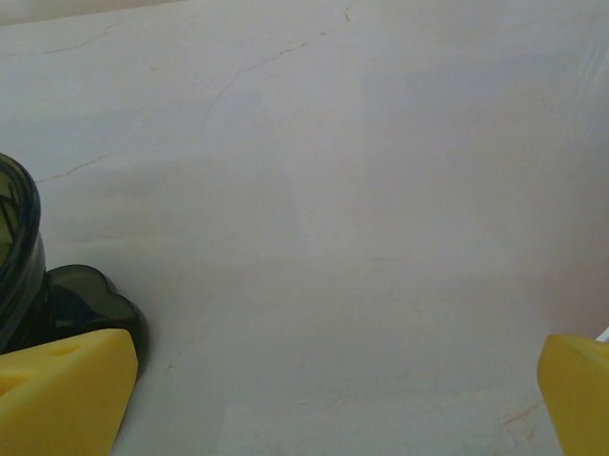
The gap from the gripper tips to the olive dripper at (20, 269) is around 8.3 cm.
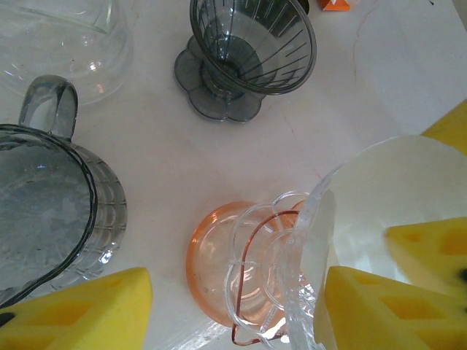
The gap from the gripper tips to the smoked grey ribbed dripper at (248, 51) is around 23.3 cm.
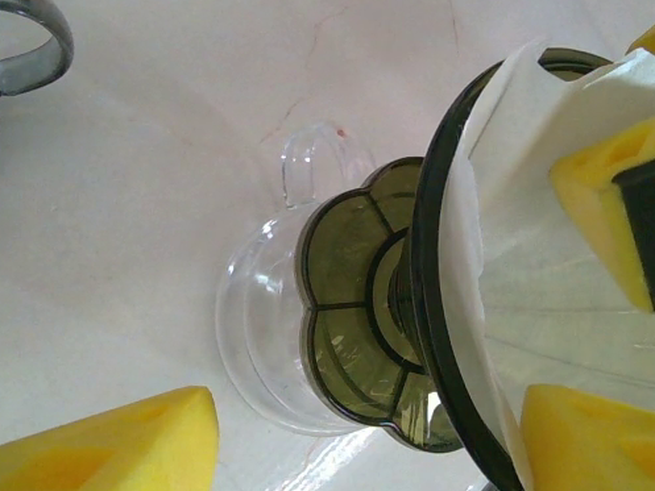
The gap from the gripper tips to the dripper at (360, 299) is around 6.8 cm.
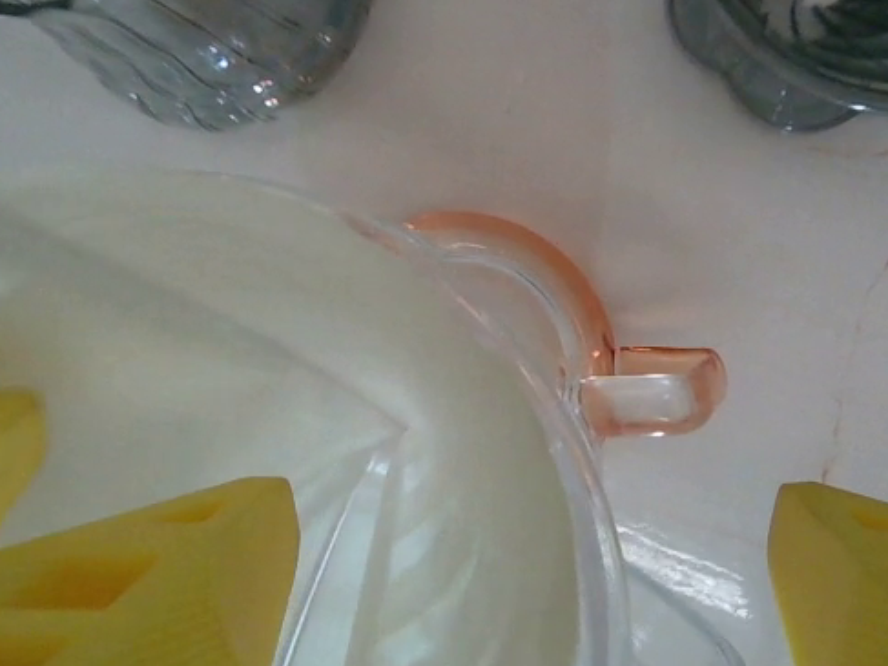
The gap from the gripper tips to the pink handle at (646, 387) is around 8.3 cm.
